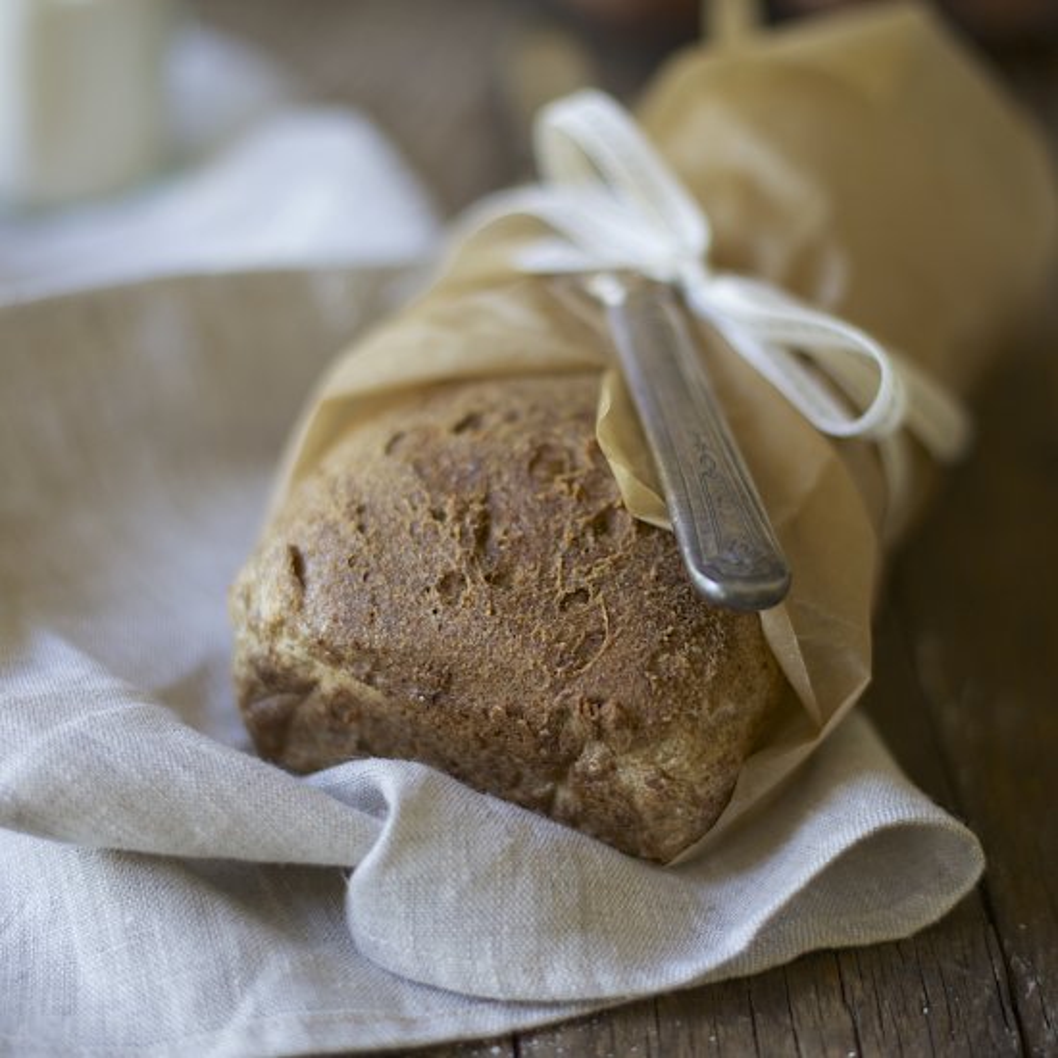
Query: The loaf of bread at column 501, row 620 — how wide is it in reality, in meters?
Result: 0.104 meters
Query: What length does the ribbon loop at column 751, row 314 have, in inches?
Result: 4.9 inches
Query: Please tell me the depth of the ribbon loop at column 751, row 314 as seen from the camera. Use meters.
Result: 0.540 meters
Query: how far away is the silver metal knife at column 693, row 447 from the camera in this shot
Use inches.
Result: 18.9 inches
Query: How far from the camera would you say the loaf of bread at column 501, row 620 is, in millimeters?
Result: 467 millimeters
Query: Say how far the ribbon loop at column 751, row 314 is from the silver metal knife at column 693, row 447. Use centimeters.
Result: 6.9 centimeters
